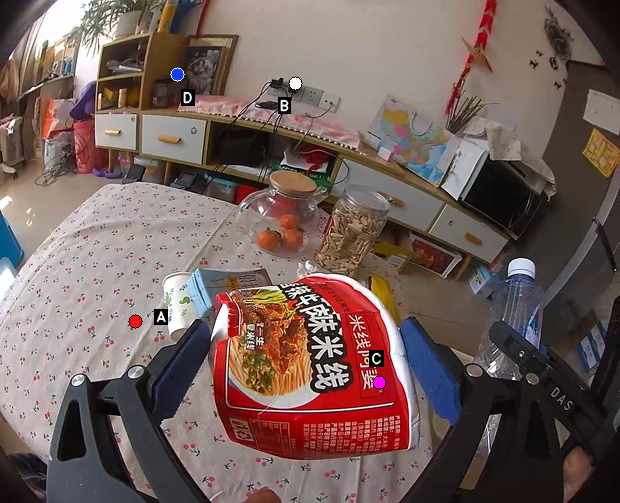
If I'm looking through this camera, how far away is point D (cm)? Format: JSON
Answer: {"value_cm": 83.7}
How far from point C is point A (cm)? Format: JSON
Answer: {"value_cm": 31.3}
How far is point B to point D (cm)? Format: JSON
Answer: {"value_cm": 63.6}
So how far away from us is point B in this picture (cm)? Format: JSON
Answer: {"value_cm": 90.9}
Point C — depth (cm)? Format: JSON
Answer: {"value_cm": 8.6}
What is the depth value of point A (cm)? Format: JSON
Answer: {"value_cm": 25.6}
